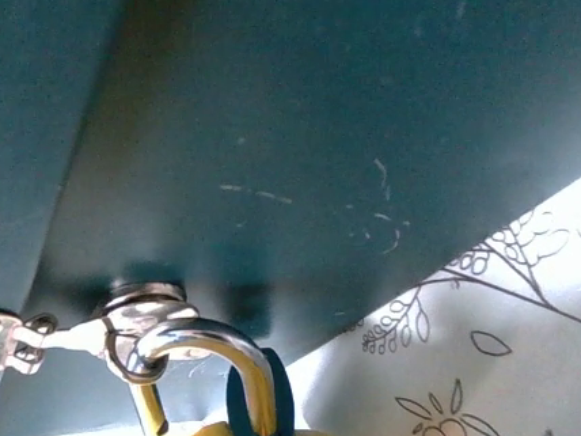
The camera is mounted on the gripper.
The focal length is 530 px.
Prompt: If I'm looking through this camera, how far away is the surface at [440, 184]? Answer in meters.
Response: 0.069

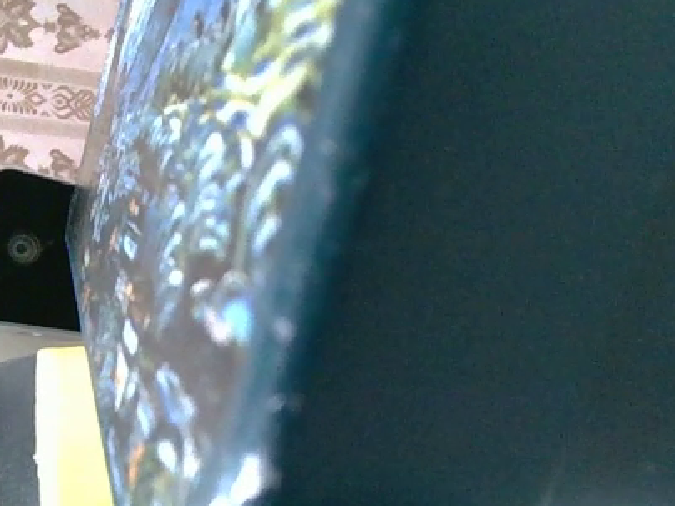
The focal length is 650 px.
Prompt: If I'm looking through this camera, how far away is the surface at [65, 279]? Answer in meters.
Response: 0.174

